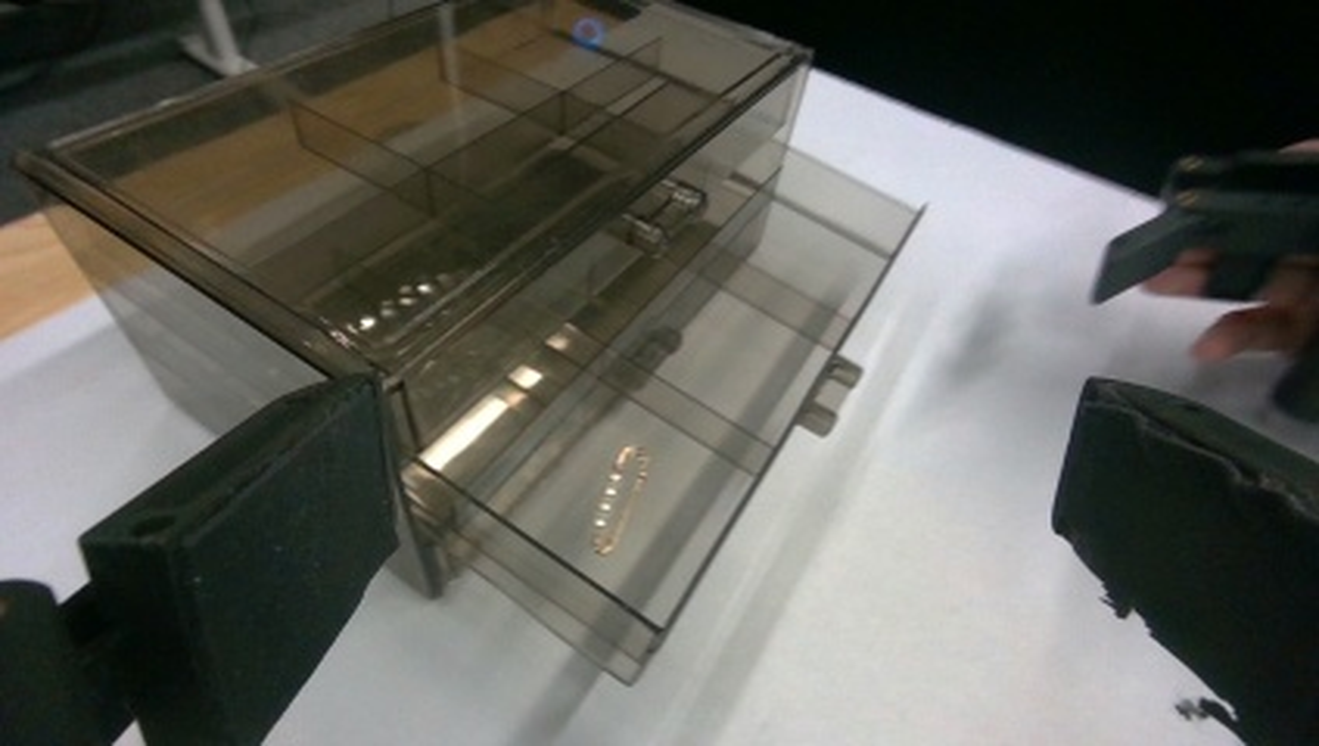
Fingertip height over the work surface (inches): 5.2
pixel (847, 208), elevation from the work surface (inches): 1.9
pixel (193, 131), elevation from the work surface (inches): 3.6
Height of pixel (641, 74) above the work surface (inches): 3.1
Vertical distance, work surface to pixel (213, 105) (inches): 3.8
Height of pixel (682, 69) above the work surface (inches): 3.3
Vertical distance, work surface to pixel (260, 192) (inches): 2.6
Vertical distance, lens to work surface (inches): 8.7
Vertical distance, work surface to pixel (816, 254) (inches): 0.8
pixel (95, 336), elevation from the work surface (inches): 0.0
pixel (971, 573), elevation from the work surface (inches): 0.0
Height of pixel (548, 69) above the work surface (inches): 2.8
